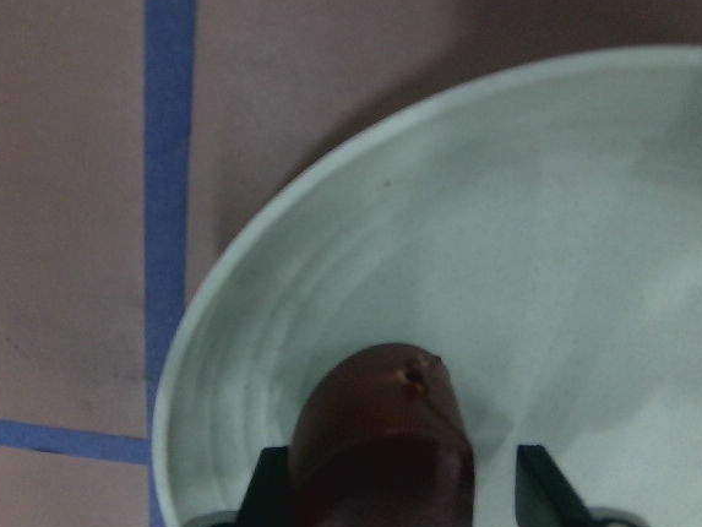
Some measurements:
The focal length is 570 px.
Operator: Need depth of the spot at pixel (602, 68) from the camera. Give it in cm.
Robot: 9.0 cm
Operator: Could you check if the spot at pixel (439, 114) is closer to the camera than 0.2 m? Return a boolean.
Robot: True
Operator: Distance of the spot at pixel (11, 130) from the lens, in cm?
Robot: 12.7 cm
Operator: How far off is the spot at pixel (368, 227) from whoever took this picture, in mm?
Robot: 125 mm
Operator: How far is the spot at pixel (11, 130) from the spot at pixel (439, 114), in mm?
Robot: 95 mm
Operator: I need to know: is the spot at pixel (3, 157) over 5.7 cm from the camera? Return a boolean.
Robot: True
